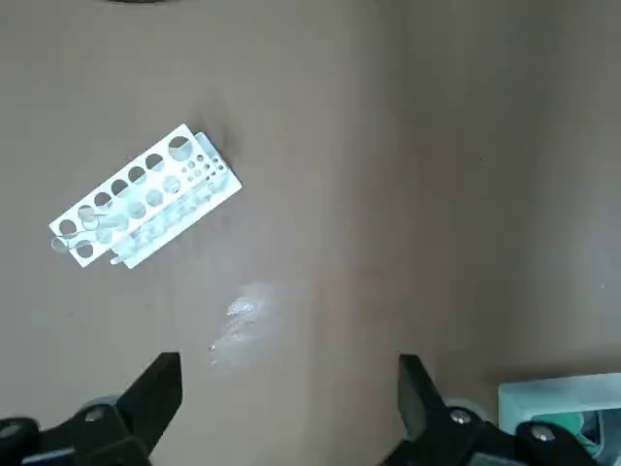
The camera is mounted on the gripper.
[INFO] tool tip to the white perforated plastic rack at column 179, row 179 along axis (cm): 33
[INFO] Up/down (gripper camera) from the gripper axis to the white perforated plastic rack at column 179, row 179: up
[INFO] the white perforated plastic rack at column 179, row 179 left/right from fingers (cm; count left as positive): 16
